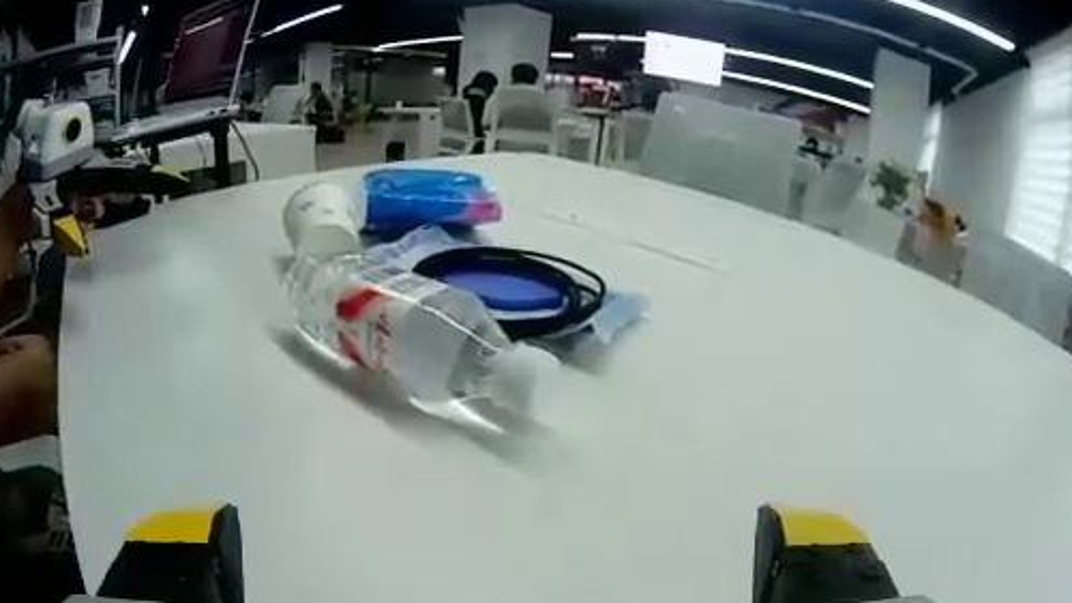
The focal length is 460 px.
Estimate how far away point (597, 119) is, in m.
3.572
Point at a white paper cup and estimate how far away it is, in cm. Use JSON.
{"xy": [322, 222], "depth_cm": 33.6}
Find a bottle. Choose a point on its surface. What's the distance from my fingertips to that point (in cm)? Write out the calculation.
Where the fingertips would meet: at (528, 497), depth ≈ 12.8 cm
Bottle: at (402, 325), depth ≈ 21.4 cm
Forward = object depth - fingertip depth = 21.4 - 12.8 = 8.6 cm
Right of the fingertips ≈ -5.3 cm
Down from the fingertips ≈ -4.9 cm
Total distance = √(forward² + right² + down²) = √(8.6² + (-5.3)² + (-4.9)²) = 11.2 cm
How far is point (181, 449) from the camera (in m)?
0.177
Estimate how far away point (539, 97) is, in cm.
279.9
